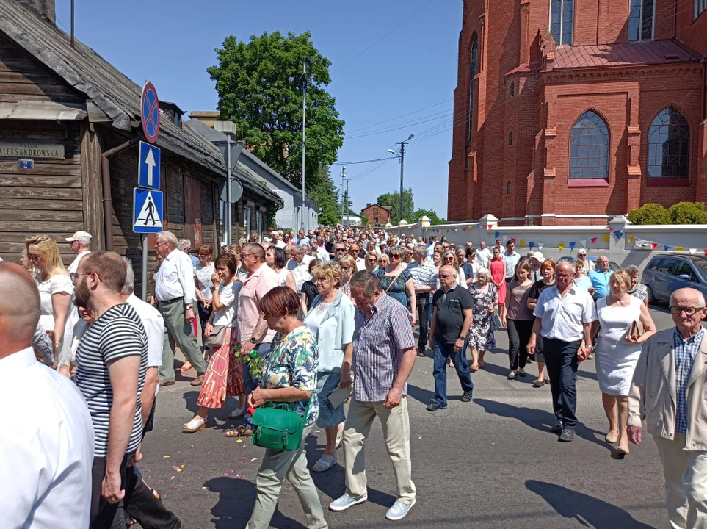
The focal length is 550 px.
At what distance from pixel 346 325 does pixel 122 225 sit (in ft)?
21.1

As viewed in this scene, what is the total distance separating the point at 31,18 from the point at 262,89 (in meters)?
29.7

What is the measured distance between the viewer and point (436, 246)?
1361 cm

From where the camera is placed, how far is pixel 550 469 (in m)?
4.92

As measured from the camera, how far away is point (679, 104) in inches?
1137

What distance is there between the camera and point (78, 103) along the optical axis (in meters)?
8.66

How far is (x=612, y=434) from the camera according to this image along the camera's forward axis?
561 centimetres

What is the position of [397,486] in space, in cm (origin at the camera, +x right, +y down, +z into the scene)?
(33, 165, 411)

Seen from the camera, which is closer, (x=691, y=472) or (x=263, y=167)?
(x=691, y=472)

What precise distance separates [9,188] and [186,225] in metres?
4.81

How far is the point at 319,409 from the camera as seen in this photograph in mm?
4789

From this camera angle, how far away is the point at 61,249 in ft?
29.0

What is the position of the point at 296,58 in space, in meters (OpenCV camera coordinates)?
(-4.13, -14.84, 39.81)

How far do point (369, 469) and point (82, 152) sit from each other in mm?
6820

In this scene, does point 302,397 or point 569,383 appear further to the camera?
point 569,383

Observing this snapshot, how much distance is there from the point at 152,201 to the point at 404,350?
174 inches

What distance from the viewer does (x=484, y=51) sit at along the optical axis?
3562cm

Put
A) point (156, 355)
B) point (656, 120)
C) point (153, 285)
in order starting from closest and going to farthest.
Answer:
point (156, 355)
point (153, 285)
point (656, 120)

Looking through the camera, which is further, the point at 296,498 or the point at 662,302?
the point at 662,302

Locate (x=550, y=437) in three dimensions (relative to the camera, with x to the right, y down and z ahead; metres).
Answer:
(2.05, 1.80, 5.77)

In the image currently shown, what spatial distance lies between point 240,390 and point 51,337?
193cm

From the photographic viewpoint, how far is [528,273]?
8.28 m

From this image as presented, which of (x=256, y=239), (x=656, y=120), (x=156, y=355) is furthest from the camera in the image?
(x=656, y=120)
